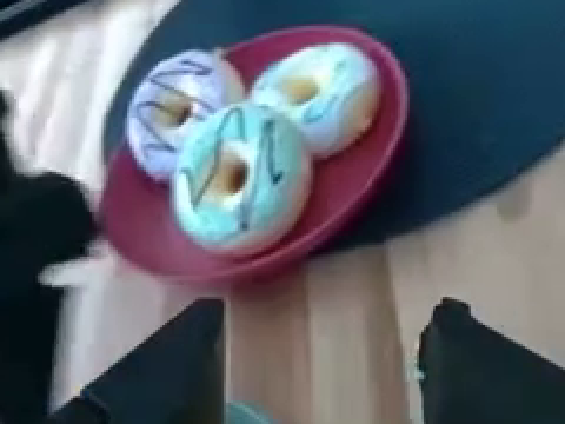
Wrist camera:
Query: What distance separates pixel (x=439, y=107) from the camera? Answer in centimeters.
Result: 44.1 centimeters.
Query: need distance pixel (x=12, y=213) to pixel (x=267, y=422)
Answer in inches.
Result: 6.2 inches.
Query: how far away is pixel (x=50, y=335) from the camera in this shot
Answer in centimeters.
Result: 28.4 centimeters.
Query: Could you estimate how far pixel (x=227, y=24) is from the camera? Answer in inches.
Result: 24.0 inches.
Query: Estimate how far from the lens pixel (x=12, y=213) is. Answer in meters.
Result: 0.222 meters.
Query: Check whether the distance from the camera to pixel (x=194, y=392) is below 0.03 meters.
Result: No.
